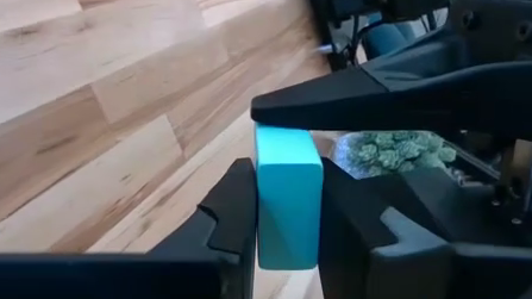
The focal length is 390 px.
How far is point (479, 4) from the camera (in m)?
0.145
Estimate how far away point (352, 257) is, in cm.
6.8
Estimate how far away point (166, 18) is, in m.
0.310
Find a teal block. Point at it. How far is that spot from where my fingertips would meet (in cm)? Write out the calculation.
Where the fingertips would meet: at (284, 179), depth ≈ 11.0 cm
Teal block: at (289, 167), depth ≈ 8.6 cm
Ahead = object depth − fingertip depth = 8.6 − 11.0 = -2.4 cm
Right of the fingertips ≈ -0.1 cm
Down from the fingertips ≈ -0.7 cm
Total distance = √(ahead² + right² + down²) = √((-2.4)² + (-0.1)² + (-0.7)²) = 2.5 cm
